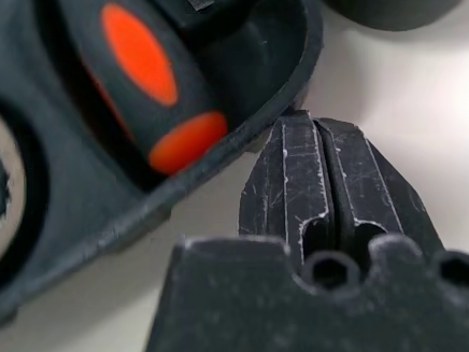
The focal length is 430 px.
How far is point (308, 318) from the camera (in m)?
0.04
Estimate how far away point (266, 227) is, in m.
0.06
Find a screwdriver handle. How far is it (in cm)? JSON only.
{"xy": [139, 74], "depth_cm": 10.6}
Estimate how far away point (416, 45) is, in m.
0.14
